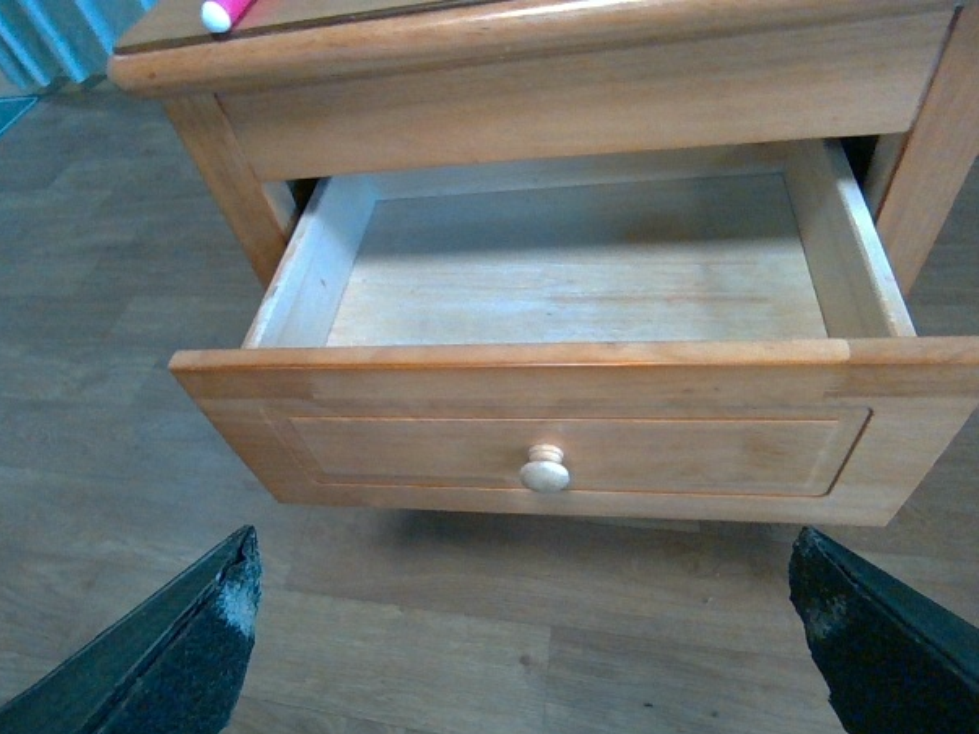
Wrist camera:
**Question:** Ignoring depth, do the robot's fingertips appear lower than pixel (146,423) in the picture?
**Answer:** yes

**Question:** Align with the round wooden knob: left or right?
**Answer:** right

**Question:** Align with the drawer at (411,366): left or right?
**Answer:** left

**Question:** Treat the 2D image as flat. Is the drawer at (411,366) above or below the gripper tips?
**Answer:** above

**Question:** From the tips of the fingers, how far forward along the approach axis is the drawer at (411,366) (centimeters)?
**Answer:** 18.6

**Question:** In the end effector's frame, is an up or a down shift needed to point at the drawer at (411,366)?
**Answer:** down

